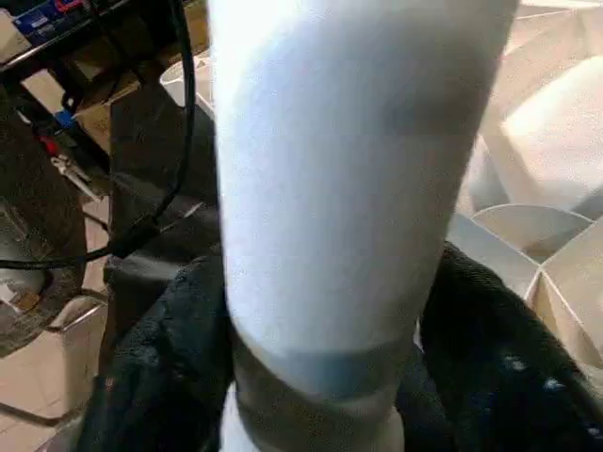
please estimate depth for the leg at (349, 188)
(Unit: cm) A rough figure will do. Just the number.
6
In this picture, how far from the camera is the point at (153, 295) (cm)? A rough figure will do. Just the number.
28
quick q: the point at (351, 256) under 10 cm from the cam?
Yep.
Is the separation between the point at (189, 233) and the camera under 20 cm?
Nope.
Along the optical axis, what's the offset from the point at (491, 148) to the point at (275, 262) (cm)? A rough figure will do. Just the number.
-19
